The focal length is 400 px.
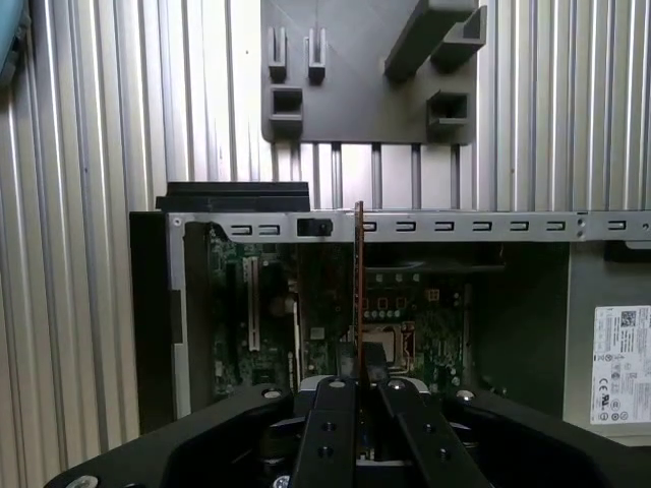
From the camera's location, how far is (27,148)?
0.37 meters

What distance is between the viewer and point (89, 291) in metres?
0.38

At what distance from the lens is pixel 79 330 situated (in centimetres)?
38.6

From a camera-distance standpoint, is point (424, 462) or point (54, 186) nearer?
point (424, 462)

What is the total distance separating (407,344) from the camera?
0.39 metres

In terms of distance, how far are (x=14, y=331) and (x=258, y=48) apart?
35.8 cm

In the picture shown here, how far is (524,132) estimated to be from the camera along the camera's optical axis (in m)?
0.40

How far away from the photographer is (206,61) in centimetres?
37.5

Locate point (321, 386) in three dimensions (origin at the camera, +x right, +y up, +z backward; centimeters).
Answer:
(-0.1, -4.0, -11.6)

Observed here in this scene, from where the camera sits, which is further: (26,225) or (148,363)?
(26,225)

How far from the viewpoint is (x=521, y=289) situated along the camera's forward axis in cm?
30.5

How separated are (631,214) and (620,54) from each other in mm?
267

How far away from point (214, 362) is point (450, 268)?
24.7 cm

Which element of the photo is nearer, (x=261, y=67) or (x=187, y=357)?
(x=187, y=357)

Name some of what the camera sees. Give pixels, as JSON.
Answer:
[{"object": "ram", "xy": [358, 295]}]

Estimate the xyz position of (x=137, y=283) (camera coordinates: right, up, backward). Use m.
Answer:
(-0.104, -0.019, -0.221)

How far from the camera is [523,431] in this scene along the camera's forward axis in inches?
3.59

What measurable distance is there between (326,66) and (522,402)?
1.091ft
